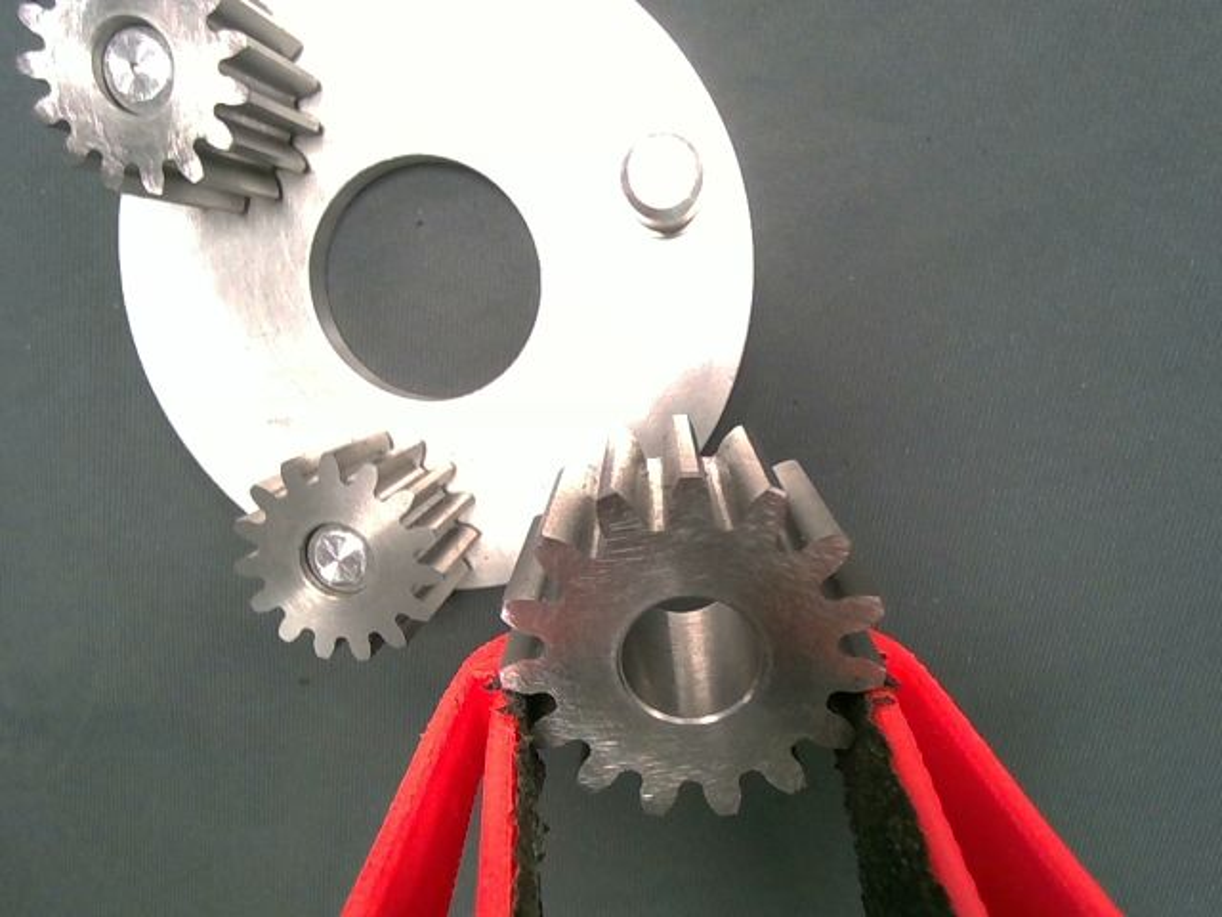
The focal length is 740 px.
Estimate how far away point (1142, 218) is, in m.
0.15
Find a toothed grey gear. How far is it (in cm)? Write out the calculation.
Location: (694, 616)
Edge pixels: (584, 468), (788, 791)
Apparent span = √((788 − 584)² + (791 − 468)²) = 382 px
True span ≈ 4.6 cm
Distance = focal length × true span / apparent span = 740 × 4.6 / 382 = 8.9 cm
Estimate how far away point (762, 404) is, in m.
0.16
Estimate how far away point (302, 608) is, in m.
0.14
